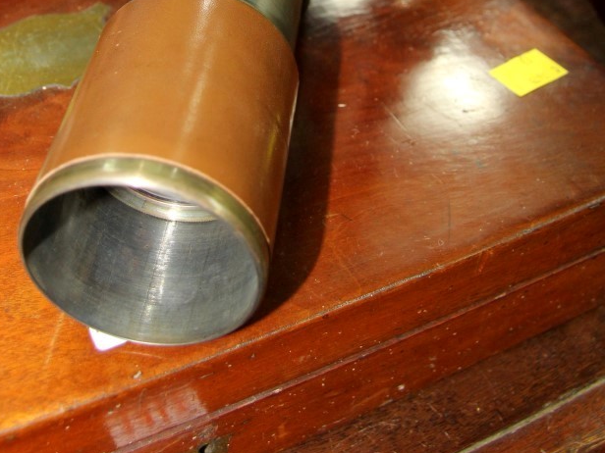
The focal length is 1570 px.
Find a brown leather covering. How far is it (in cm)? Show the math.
Position in the image: (187, 97)
Edges: (81, 83), (293, 108)
Size in the image = sqrt((293 - 81)^2 + (108 - 83)^2) = 213 px
True size ≈ 6.0 cm
Distance = focal length * true size / size in the image = 1570 * 6.0 / 213 = 44.2 cm
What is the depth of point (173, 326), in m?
0.45
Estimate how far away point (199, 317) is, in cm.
45.3
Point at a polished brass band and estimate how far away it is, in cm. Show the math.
Position in the image: (161, 241)
Edges: (25, 217), (264, 282)
Size in the image = sqrt((264 - 25)^2 + (282 - 217)^2) = 248 px
True size ≈ 7.3 cm
Distance = focal length * true size / size in the image = 1570 * 7.3 / 248 = 46.2 cm
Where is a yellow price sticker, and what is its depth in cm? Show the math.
Position in the image: (528, 72)
Edges: (492, 76), (567, 70)
Size in the image = sqrt((567 - 492)^2 + (76 - 70)^2) = 75 px
True size ≈ 2.7 cm
Distance = focal length * true size / size in the image = 1570 * 2.7 / 75 = 56.5 cm
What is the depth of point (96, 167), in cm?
41.1
